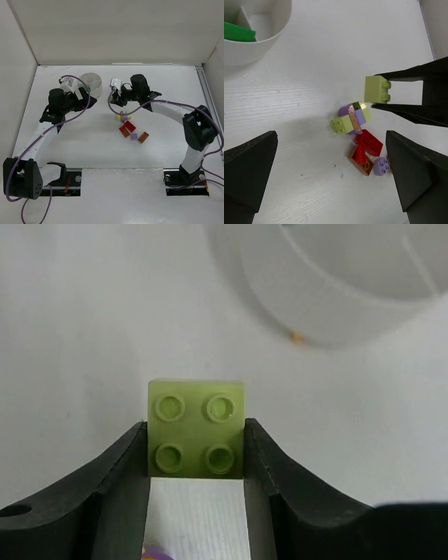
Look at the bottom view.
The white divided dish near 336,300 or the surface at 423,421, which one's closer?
the white divided dish near 336,300

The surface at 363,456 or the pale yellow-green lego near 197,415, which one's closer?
the pale yellow-green lego near 197,415

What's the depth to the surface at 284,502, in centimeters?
7.7 centimeters

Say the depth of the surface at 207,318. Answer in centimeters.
31.7 centimeters

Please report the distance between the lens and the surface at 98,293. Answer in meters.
0.303 meters

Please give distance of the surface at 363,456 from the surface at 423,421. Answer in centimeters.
6.3 centimeters

